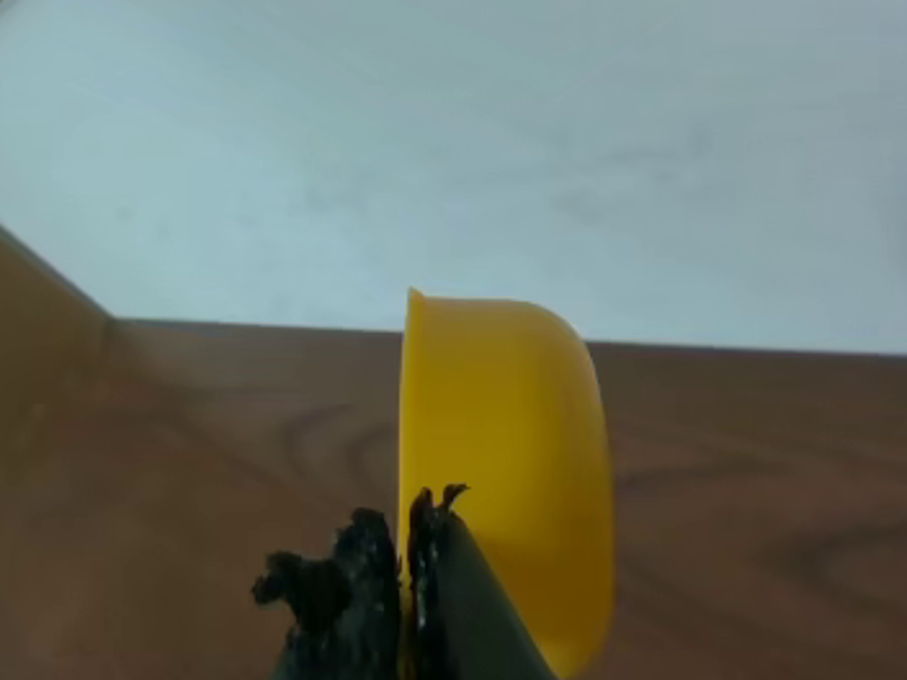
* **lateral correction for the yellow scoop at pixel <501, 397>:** right
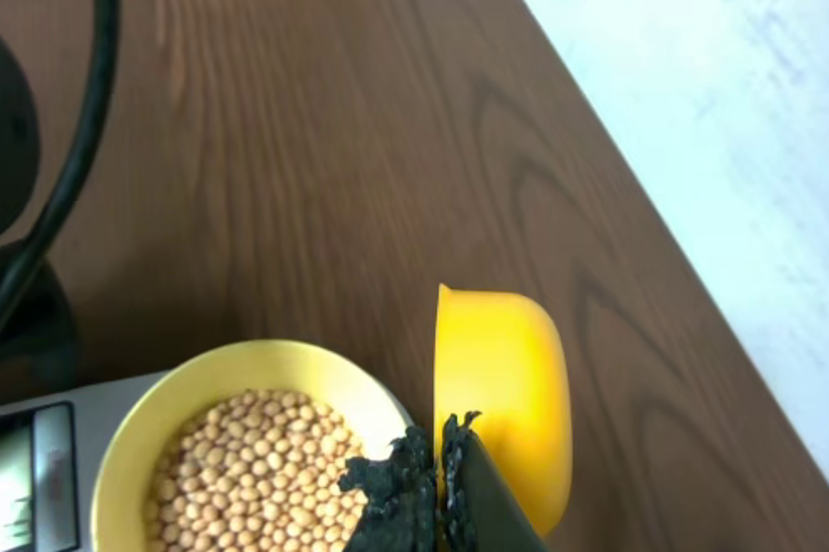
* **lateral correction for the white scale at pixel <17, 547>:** left
